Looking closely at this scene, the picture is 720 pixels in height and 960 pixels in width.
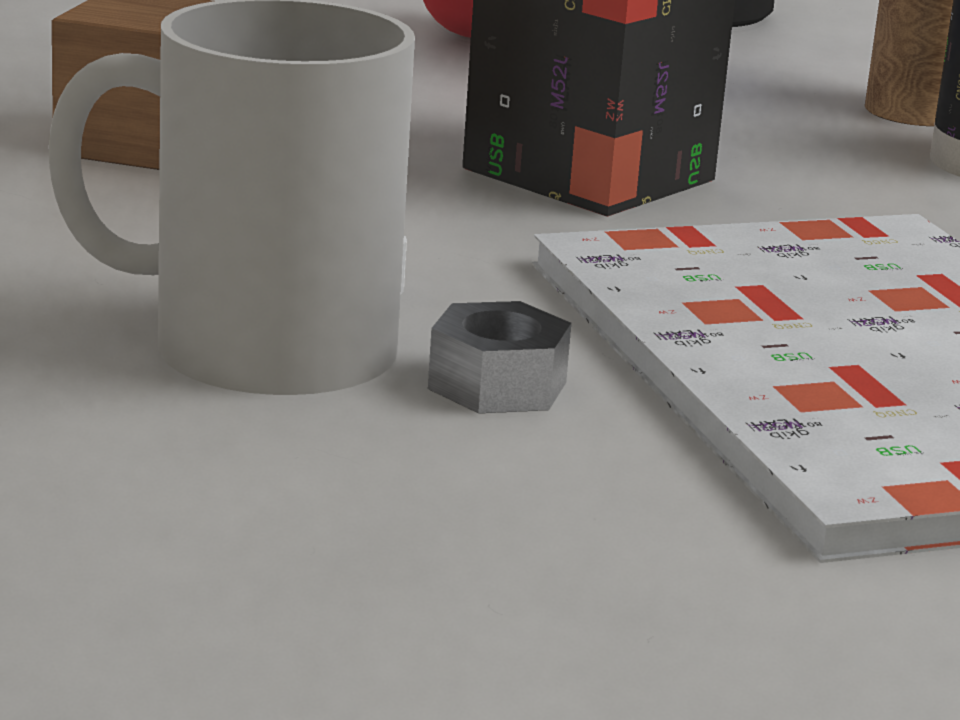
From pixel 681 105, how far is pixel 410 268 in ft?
0.474

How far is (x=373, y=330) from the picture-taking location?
67.3 cm

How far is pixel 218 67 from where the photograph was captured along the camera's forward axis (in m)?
0.629

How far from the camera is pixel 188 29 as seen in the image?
67.4cm

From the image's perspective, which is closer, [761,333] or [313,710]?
[313,710]

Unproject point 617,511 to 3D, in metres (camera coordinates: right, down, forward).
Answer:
(0.038, 0.042, 0.607)

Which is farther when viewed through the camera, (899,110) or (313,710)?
(899,110)

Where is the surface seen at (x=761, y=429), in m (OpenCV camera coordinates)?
(0.081, 0.020, 0.636)

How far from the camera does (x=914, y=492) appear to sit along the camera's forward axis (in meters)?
0.604

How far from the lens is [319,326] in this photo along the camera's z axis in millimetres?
659

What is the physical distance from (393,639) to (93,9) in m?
0.399

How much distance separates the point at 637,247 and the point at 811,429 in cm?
15.2

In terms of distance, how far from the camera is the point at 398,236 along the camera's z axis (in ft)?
2.210

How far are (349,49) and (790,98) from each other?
1.187 ft

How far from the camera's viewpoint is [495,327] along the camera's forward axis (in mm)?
686

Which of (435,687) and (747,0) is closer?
(435,687)

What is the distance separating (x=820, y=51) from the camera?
3.563 feet
